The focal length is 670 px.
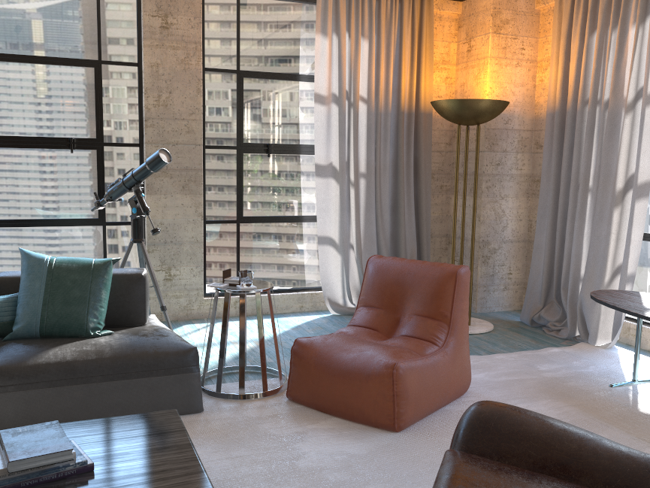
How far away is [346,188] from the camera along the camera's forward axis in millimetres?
5770

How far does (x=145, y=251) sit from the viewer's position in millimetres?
4737

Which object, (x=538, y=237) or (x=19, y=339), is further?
(x=538, y=237)

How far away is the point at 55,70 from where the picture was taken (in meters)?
5.06

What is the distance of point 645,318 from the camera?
361cm

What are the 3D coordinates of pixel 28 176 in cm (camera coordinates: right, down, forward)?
(-225, -51, 508)

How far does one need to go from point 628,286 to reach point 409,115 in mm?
2352

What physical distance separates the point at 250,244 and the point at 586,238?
108 inches

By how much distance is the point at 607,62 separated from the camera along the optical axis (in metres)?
4.92

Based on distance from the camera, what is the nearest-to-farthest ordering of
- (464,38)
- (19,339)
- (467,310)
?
(19,339) < (467,310) < (464,38)

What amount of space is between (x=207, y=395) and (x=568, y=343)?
2835mm

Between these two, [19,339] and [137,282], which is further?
[137,282]

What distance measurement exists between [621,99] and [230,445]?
3674 mm

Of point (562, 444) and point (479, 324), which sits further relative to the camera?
point (479, 324)

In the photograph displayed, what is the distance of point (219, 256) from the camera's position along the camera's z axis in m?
5.69

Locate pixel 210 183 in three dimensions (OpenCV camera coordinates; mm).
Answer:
(-957, -503, 5595)

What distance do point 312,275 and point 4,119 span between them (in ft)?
9.12

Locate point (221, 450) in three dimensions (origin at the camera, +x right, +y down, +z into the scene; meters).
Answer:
(-0.48, 0.95, 3.05)

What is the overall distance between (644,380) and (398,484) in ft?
7.13

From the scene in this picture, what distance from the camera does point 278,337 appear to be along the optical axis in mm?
5079

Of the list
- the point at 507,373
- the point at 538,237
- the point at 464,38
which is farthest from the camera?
the point at 464,38

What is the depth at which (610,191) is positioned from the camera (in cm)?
485

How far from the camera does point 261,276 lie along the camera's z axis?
5.86 metres
